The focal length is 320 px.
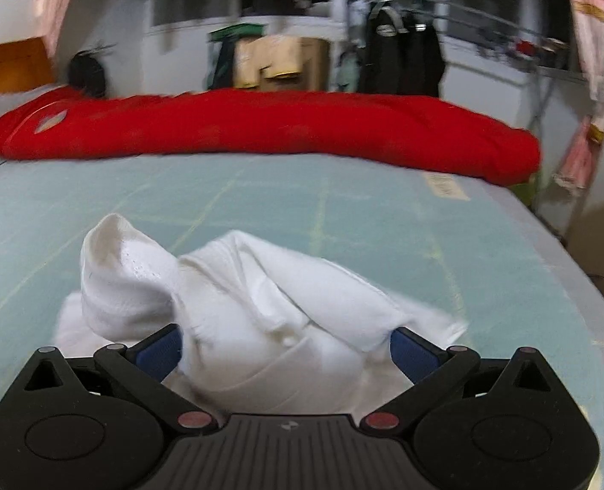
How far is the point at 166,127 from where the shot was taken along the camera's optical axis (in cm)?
65.3

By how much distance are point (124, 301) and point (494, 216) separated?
22.21 inches

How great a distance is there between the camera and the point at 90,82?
142.6 centimetres

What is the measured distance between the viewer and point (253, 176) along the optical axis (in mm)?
553

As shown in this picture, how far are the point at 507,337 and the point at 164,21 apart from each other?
9.431 feet

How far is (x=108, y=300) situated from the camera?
14.5 centimetres

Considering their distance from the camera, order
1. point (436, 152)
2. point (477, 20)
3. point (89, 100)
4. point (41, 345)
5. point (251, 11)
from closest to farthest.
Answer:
point (41, 345) < point (436, 152) < point (89, 100) < point (477, 20) < point (251, 11)

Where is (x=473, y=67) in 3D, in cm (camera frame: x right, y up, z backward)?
(130.1, 134.9, -187.7)

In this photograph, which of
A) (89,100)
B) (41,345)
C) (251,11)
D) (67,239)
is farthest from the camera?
(251,11)

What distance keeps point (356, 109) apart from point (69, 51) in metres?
1.89

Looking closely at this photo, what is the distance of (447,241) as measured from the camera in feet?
1.32

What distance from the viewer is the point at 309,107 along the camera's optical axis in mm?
664

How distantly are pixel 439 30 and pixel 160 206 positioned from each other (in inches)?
93.18

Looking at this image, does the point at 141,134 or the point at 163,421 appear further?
the point at 141,134

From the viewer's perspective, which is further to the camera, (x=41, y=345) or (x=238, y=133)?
(x=238, y=133)

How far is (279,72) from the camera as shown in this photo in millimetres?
1562

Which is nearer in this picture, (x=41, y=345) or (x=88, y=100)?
(x=41, y=345)

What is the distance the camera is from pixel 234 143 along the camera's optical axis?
2.133 ft

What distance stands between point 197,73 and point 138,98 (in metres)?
1.46

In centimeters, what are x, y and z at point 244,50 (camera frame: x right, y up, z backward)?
(-31.6, 110.8, -154.9)

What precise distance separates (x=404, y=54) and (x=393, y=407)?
1.90 metres

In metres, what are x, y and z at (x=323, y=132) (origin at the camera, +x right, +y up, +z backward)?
(0.046, 0.236, -0.640)

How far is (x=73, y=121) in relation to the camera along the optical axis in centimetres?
71.7
